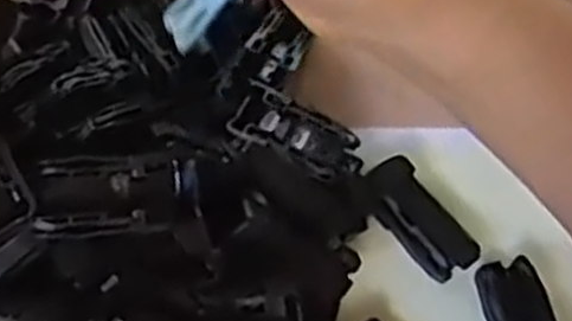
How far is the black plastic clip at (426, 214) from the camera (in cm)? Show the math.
Opposite edges: (377, 164), (465, 270)
True size: about 4.9 cm
Size in the image = sqrt((465 - 377)^2 + (270 - 164)^2) = 138 px
Focal length: about 910 px
Distance = focal length * true size / size in the image = 910 * 4.9 / 138 = 32.3 cm
